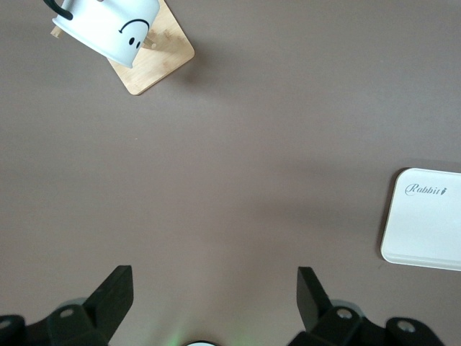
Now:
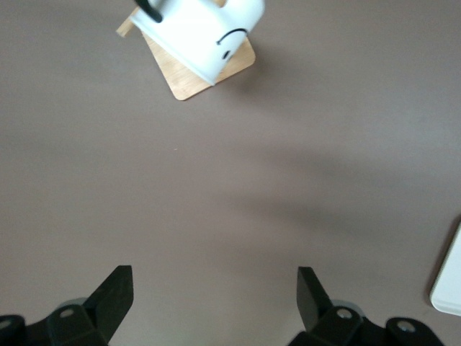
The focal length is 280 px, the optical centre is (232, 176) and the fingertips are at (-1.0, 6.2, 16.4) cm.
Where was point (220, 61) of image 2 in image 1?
[128, 46]
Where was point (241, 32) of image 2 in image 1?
[140, 22]
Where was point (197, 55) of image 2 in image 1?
[107, 44]
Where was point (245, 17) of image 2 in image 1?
[140, 9]
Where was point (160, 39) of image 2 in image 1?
[77, 35]
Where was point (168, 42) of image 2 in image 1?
[84, 37]
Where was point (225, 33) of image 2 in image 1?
[124, 23]
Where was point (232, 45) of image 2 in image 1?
[134, 33]
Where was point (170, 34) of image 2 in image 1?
[84, 30]
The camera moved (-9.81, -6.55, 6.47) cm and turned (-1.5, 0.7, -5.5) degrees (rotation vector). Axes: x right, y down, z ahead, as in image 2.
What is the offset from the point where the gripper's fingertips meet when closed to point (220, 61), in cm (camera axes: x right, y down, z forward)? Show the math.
Match in image 1: (128, 46)
Lens distortion: small
Corrected for the turn = (128, 46) rotated by (1.5, -0.7, 5.5) degrees = (136, 27)
Parallax in x = 136 − 220 = -84 px
Pixels from centre = 136 − 232 = -96 px
Depth = (focal length × move right − pixels from centre × move ahead) / parallax = (280 × (-9.81) − (-96) × 6.47) / (-84) = (-2746.8 − (-621.12)) / (-84) = -2125.68 / (-84) = 25.3 cm
Right of the camera = (x − centre x) × depth / focal length = (220 − 232) × 25.3 / 280 = -1.1 cm
Down from the camera = (y − centre y) × depth / focal length = (61 − 176) × 25.3 / 280 = -10.4 cm
Offset = (right, down, depth) − fingertips = (-1.1, -10.4, 25.3) − (-1.0, 6.2, 16.4) = (-0.1, -16.6, 8.9) cm
Would closing now pinch that exact spot? no
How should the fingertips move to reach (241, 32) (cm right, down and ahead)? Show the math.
Match in image 1: (140, 22)
Lens distortion: small
Corrected for the turn = (140, 22) rotated by (1.5, -0.7, 5.5) degrees = (151, 3)
Parallax in x = 151 − 241 = -90 px
Pixels from centre = 151 − 232 = -81 px
Depth = (focal length × move right − pixels from centre × move ahead) / parallax = (280 × (-9.81) − (-81) × 6.47) / (-90) = (-2746.8 − (-524.07)) / (-90) = -2222.73 / (-90) = 24.7 cm
Right of the camera = (x − centre x) × depth / focal length = (241 − 232) × 24.7 / 280 = 0.8 cm
Down from the camera = (y − centre y) × depth / focal length = (32 − 176) × 24.7 / 280 = -12.7 cm
Offset = (right, down, depth) − fingertips = (0.8, -12.7, 24.7) − (-1.0, 6.2, 16.4) = (1.8, -18.9, 8.3) cm
Would closing now pinch that exact spot? no
